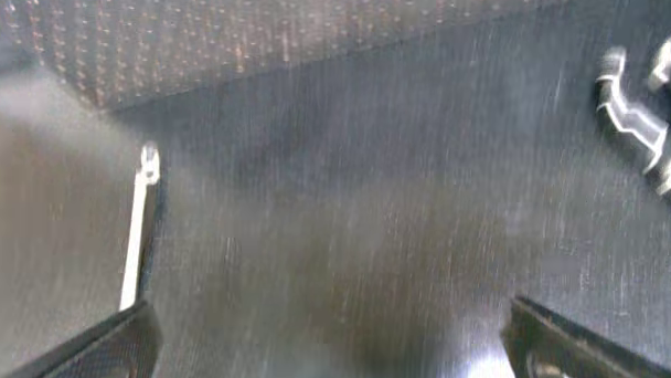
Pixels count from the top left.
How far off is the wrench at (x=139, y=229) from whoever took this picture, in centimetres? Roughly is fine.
34
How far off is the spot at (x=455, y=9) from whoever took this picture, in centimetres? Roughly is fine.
35
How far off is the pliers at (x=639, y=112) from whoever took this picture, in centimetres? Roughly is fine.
28
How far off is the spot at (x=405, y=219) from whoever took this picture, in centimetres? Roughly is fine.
29
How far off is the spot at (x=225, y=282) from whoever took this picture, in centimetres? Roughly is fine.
30
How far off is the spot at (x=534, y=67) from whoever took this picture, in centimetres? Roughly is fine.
32
